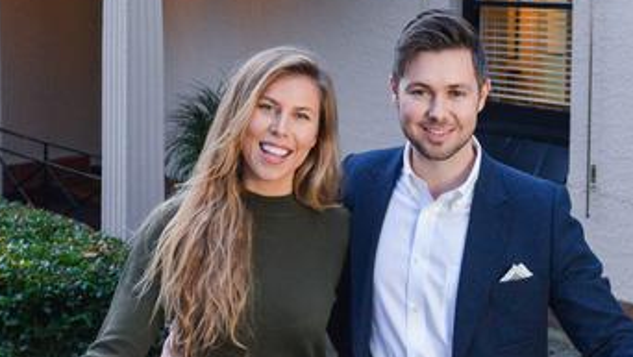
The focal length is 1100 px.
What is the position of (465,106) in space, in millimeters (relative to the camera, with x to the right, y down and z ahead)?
(325, -157, 2395)

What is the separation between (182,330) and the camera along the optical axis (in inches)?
97.0

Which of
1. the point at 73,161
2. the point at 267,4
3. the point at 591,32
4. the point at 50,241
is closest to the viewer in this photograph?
the point at 50,241

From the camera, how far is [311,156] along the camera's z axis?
8.50ft

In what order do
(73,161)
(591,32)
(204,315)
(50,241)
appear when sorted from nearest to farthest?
(204,315) < (50,241) < (591,32) < (73,161)

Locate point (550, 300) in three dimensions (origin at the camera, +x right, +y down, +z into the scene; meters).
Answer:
(0.54, 0.28, 2.49)

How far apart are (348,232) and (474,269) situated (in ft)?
1.09

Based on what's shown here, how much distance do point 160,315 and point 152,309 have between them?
45mm

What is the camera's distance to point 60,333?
496 centimetres

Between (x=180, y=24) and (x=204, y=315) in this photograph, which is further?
(x=180, y=24)

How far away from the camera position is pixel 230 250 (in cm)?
243

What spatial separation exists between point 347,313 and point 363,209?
25cm

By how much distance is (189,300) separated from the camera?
242cm

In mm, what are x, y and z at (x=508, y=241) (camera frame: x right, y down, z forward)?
(428, 141, 2439)

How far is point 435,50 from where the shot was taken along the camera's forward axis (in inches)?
94.2

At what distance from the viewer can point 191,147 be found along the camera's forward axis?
355 inches

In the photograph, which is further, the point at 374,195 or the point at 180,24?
the point at 180,24

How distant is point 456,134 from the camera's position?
2.40m

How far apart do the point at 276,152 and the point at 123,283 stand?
460 mm

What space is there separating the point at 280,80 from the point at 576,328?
2.83ft

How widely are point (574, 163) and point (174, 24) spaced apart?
15.2 ft

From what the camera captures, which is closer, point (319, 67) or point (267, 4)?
point (319, 67)

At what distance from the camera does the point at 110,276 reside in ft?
16.6
